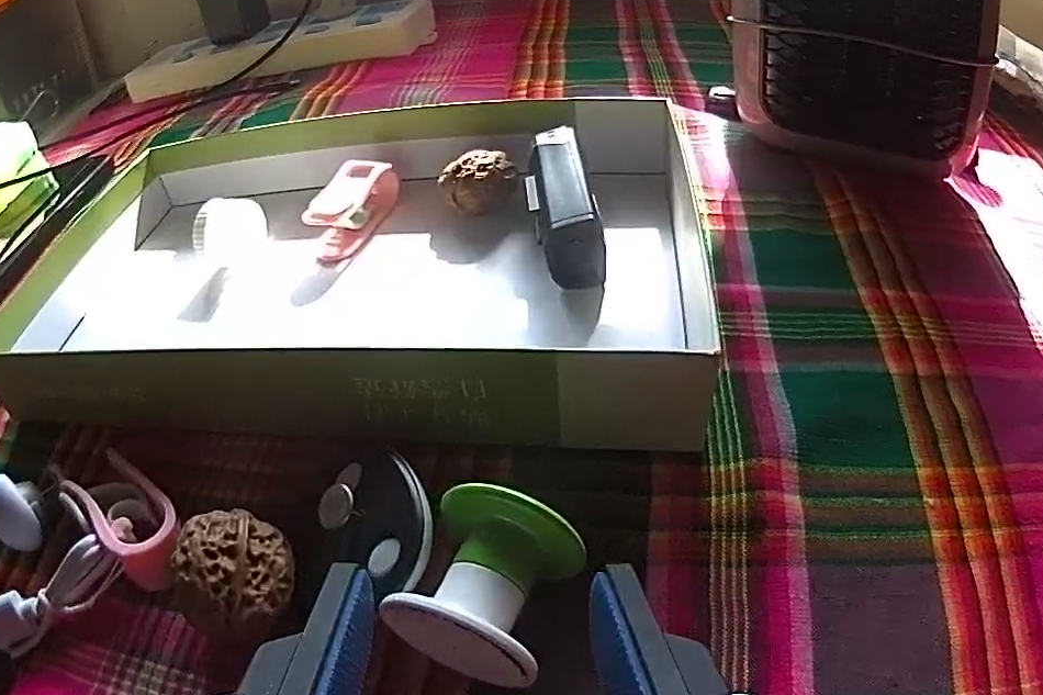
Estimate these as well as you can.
With scissors working up from the picture's bottom, which of the walnut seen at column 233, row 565 or the pink clip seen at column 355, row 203 do they reach first?
The walnut.
Which is nearer to bumping into the top border of the picture: the pink clip or the walnut?
The pink clip.
Would the pink clip need a longer hook than the walnut to pull it in to the camera?
Yes.
If you pull the pink clip toward the centre of the photo, on which side of it are you, left or right?
Right.
Does `assert z(the walnut) >= z(the pink clip)` pass, with z the distance along the camera's optical axis?
No.
